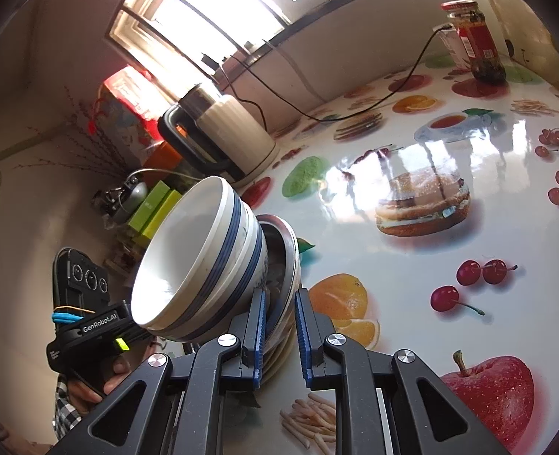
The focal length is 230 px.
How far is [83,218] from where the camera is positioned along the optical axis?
2.675ft

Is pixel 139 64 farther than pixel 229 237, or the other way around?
pixel 139 64

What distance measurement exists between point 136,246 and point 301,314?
0.847m

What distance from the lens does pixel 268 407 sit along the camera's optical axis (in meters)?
0.144

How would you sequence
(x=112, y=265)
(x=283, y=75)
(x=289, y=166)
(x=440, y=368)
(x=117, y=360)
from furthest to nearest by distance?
(x=112, y=265) > (x=283, y=75) > (x=289, y=166) > (x=117, y=360) > (x=440, y=368)

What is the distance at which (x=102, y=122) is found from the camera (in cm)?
59.5

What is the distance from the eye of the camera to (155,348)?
0.323 metres

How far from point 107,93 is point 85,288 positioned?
0.632 meters

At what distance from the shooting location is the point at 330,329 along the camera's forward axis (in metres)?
0.084

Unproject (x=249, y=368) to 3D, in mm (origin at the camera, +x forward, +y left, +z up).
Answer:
(65, 10, -47)

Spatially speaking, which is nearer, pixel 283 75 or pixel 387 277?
pixel 387 277

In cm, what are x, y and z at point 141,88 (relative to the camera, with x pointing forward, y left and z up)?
(52.4, 43.2, 44.7)

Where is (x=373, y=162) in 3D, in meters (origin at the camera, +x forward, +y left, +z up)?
(0.251, -0.113, 0.079)

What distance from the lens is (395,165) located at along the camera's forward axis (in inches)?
8.79

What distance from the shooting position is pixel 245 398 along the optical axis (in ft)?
0.529

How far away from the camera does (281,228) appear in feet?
0.494

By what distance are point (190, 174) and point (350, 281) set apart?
587 mm

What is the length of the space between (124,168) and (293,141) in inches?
29.61

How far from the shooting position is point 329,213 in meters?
0.249

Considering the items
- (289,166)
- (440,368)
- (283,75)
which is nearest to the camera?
(440,368)

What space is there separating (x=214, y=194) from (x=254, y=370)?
12.3cm

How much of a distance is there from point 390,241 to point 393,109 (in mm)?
253

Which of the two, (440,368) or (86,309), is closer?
(440,368)
